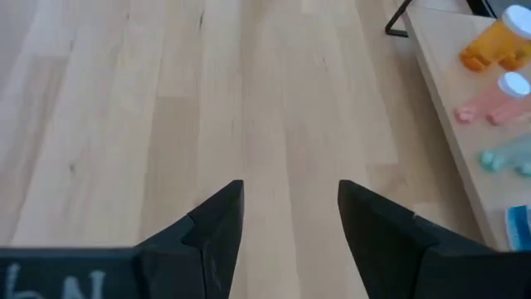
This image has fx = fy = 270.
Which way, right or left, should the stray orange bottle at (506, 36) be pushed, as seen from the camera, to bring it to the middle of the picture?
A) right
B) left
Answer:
B
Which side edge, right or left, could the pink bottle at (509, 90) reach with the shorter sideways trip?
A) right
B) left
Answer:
A
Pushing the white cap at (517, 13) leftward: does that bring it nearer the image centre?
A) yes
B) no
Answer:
A
